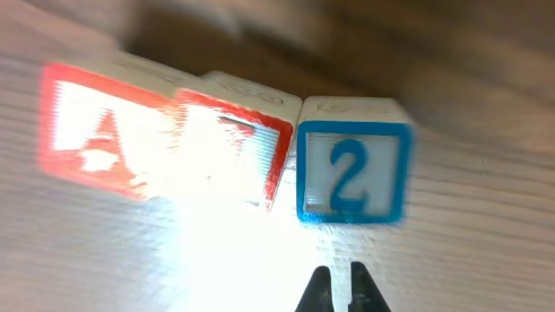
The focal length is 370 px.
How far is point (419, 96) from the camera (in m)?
0.119
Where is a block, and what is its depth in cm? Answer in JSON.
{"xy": [237, 118], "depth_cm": 9.1}
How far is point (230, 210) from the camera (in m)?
0.134
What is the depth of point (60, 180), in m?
0.128
